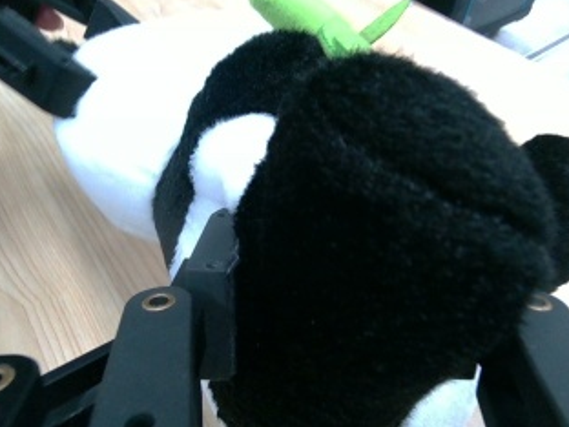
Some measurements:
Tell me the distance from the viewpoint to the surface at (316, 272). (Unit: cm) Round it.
7 cm
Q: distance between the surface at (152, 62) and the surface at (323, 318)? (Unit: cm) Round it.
13 cm
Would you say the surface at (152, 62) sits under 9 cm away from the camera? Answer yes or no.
No
